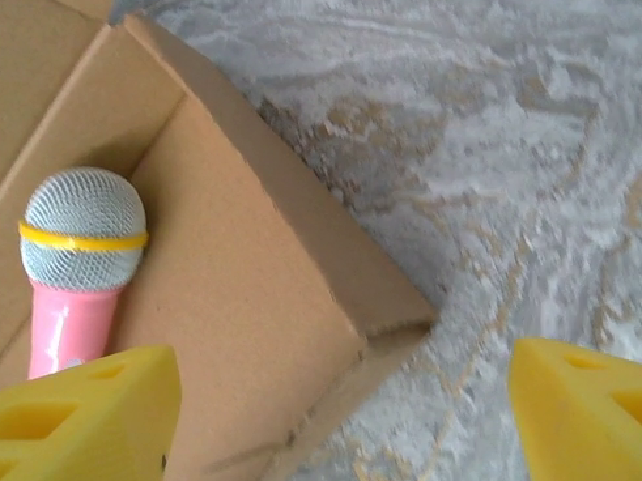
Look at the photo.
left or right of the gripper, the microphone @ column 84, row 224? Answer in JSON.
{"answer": "left"}
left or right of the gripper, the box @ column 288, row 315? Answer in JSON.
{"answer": "left"}
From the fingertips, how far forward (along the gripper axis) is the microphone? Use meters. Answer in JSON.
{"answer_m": 0.105}
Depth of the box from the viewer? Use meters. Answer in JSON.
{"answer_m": 0.198}
